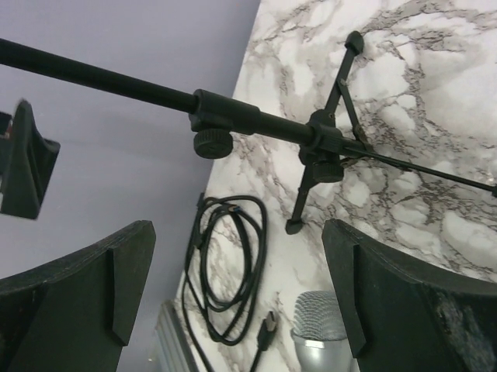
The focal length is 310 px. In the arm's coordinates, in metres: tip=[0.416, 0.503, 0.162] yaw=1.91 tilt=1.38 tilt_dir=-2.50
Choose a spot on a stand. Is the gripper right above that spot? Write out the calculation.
Stand: pixel (216, 115)
Spot straight below the gripper: (402, 248)
Offset right in the image ≈ -0.006 m
Offset up in the image ≈ 0.062 m
Image right, in the arm's axes = (cos(yaw), sin(yaw)) = (cos(1.91), sin(1.91)) = (-0.333, 0.943)
Image up, in the arm's axes = (-sin(yaw), cos(yaw)) = (-0.943, -0.333)
Move = offset right · image right + offset up · image up = -0.006 · (-0.333, 0.943) + 0.062 · (-0.943, -0.333) = (-0.056, -0.026) m
New position = tip + move = (0.416, 0.503) + (-0.056, -0.026) = (0.360, 0.477) m
Distance to move = √((-0.056)² + (-0.026)²) = 0.062 m
Lined up (within 0.02 m)? 0.062 ≥ 0.02, so no
